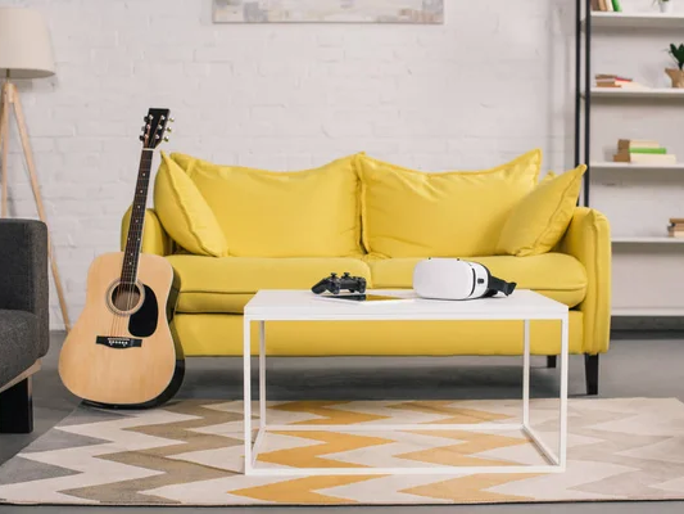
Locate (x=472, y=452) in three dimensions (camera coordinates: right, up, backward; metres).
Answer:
(0.35, -0.52, -2.49)

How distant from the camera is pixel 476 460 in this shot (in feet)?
7.92

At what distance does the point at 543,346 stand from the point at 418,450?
91 cm

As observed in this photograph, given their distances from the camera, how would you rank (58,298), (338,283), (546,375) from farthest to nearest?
(58,298) → (546,375) → (338,283)

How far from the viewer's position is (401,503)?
2079 mm

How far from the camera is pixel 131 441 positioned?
8.60 ft

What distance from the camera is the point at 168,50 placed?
196 inches

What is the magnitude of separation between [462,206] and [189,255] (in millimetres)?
1139

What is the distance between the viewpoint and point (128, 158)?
5007 millimetres

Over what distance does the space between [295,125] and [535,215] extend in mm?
1877

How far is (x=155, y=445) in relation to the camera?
2.58 meters

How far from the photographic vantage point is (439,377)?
12.2ft

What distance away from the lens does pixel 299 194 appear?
12.8 ft

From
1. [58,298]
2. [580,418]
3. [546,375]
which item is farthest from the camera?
[58,298]

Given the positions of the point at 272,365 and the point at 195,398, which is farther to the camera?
the point at 272,365

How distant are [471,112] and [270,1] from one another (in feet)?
4.02

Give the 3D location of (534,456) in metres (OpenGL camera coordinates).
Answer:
(0.50, -0.52, -2.46)

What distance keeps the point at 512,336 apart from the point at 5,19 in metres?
2.97

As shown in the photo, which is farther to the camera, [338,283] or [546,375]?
[546,375]

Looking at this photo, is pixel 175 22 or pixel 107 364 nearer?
pixel 107 364

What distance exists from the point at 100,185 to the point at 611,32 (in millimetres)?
2884

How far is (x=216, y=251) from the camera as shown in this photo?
138 inches

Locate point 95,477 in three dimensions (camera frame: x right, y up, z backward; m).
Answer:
(-0.60, -0.53, -2.27)
